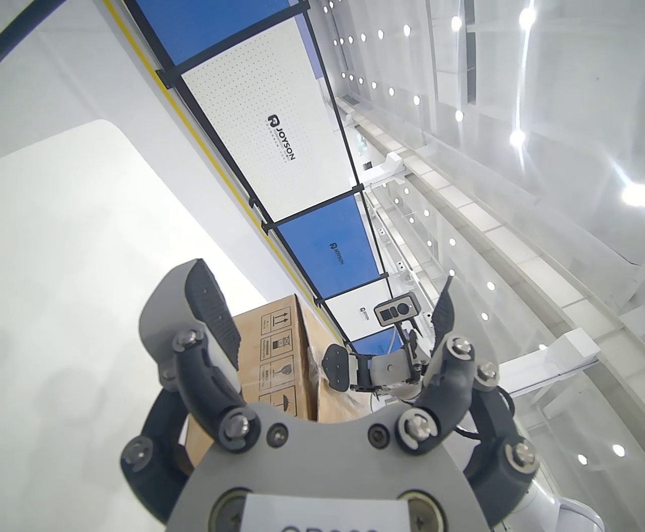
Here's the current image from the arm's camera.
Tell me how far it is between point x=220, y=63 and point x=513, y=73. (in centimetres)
Approximately 510.2 cm.

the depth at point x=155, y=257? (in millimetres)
Approximately 347 mm.

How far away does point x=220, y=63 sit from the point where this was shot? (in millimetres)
Approximately 1698 mm.

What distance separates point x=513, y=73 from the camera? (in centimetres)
Approximately 397.1 cm.

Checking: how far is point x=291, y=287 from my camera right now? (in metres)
Approximately 2.840 m.

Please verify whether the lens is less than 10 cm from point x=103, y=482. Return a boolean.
False

